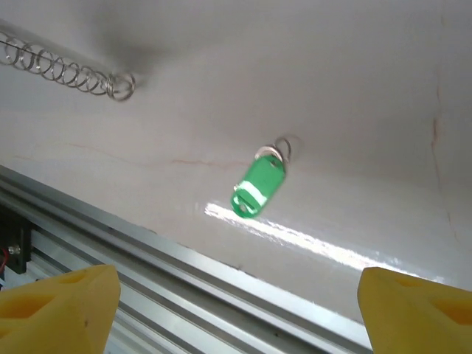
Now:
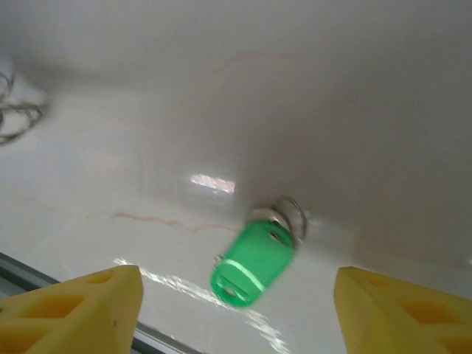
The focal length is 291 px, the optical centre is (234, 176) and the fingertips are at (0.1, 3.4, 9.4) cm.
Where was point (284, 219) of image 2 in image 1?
[279, 153]
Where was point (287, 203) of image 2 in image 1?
[281, 141]
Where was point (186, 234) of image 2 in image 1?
[219, 171]
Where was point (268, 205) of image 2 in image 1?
[269, 145]
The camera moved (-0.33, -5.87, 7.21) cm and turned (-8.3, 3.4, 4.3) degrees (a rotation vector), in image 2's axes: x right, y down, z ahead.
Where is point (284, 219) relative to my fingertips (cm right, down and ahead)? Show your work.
In image 1: (279, 153)
Lens distortion: small
With the camera's turn undone = (279, 153) rotated by (8.3, -3.4, -4.3) degrees = (259, 107)
Disparity in y = 107 - 219 = -112 px
Pixels from centre = 107 - 176 = -69 px
Depth = (focal length · move down - pixels from centre · move ahead) / disparity = (291 · (-5.87) - (-69) · 7.21) / (-112) = (-1708.17 - (-497.49)) / (-112) = -1210.68 / (-112) = 10.8 cm
Right of the camera = (x - centre x) · depth / focal length = (284 - 234) · 10.8 / 291 = 1.9 cm
Down from the camera = (y - centre y) · depth / focal length = (219 - 176) · 10.8 / 291 = 1.6 cm
From the fingertips = (right, down, depth) - fingertips = (1.9, 1.6, 10.8) - (0.1, 3.4, 9.4) = (1.8, -1.8, 1.4) cm
Is that point where the fingertips would close? no
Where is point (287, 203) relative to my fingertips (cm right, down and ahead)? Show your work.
In image 1: (281, 141)
Lens distortion: small
With the camera's turn undone = (281, 141) rotated by (8.3, -3.4, -4.3) degrees = (260, 95)
Disparity in y = 95 - 203 = -108 px
Pixels from centre = 95 - 176 = -81 px
Depth = (focal length · move down - pixels from centre · move ahead) / disparity = (291 · (-5.87) - (-81) · 7.21) / (-108) = (-1708.17 - (-584.01)) / (-108) = -1124.16 / (-108) = 10.4 cm
Right of the camera = (x - centre x) · depth / focal length = (287 - 234) · 10.4 / 291 = 1.9 cm
Down from the camera = (y - centre y) · depth / focal length = (203 - 176) · 10.4 / 291 = 1.0 cm
From the fingertips = (right, down, depth) - fingertips = (1.9, 1.0, 10.4) - (0.1, 3.4, 9.4) = (1.8, -2.4, 1.0) cm
Is that point where the fingertips would close? no
